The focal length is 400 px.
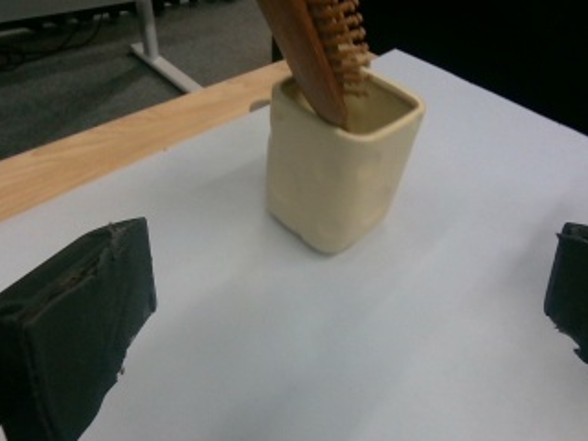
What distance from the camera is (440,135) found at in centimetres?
43.6

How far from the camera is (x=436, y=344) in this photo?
10.32 inches

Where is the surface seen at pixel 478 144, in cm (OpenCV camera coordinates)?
(20.5, -8.5, 43.3)

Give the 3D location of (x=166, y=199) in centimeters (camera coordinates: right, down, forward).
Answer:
(-10.4, -1.7, 33.1)

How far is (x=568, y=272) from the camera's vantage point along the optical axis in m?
0.078

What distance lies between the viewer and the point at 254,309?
268 millimetres

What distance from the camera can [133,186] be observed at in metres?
0.337

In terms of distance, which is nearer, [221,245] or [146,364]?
[146,364]

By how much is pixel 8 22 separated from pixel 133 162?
161.6 cm

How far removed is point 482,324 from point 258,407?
0.165m

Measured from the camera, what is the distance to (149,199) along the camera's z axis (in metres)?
0.329

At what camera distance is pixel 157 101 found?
1.547 metres

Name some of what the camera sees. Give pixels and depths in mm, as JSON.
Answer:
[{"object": "brush", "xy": [322, 45], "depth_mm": 196}, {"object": "cup", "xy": [340, 169], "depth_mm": 239}]

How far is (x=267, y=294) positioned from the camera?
27.7 cm

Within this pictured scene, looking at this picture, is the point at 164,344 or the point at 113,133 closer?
the point at 164,344

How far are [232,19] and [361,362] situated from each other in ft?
7.361

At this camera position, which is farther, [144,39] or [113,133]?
[144,39]

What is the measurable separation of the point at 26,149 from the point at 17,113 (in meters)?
0.218
